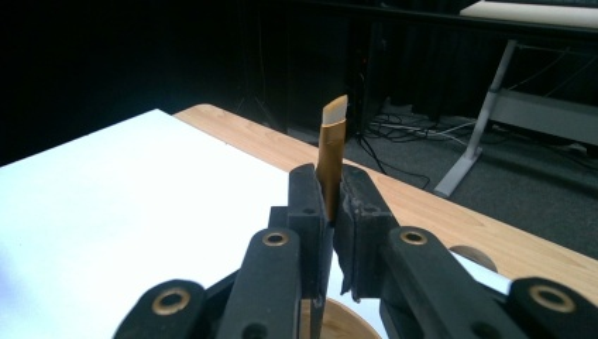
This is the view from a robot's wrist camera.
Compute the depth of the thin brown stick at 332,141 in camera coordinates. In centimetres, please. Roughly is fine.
9cm
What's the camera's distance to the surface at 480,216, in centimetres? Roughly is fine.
37cm
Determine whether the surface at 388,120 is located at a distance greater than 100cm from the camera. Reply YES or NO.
YES
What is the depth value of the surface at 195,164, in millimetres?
432mm
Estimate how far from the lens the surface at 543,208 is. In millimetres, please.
1319mm
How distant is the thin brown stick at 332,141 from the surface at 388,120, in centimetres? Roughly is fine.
195cm
